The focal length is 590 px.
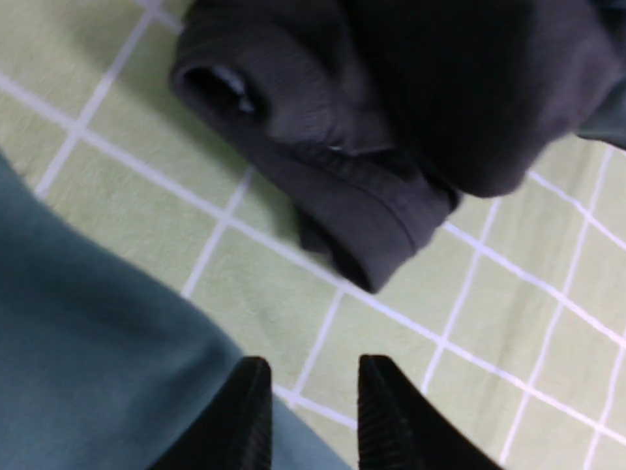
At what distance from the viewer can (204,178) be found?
0.591 feet

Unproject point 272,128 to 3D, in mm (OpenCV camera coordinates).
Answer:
(-11, -29, 160)

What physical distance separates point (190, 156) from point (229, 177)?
0.01 metres

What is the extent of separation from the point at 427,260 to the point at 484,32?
90mm

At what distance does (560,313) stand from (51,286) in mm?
201

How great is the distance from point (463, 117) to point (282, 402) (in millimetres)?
104

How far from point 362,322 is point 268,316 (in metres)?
0.04

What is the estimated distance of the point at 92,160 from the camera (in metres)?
0.16

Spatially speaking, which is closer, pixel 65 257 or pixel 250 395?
pixel 250 395

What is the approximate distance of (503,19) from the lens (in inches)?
5.98

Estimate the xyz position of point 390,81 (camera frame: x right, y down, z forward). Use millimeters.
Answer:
(23, -46, 178)

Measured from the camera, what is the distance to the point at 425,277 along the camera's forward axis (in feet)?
0.72

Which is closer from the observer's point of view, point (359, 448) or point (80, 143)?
point (359, 448)

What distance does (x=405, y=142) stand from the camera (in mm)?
189

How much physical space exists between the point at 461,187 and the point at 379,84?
4.3 centimetres

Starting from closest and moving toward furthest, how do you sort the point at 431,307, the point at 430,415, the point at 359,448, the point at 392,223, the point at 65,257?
the point at 430,415
the point at 359,448
the point at 65,257
the point at 392,223
the point at 431,307

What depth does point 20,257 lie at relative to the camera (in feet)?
0.50

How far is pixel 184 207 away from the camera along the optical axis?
0.18 m

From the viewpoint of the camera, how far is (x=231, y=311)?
0.598 ft

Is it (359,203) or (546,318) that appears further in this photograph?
(546,318)

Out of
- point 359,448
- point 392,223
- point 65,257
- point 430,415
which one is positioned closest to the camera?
point 430,415

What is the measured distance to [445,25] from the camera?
15.9 cm

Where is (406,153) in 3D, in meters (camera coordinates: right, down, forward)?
(0.030, -0.026, 0.191)
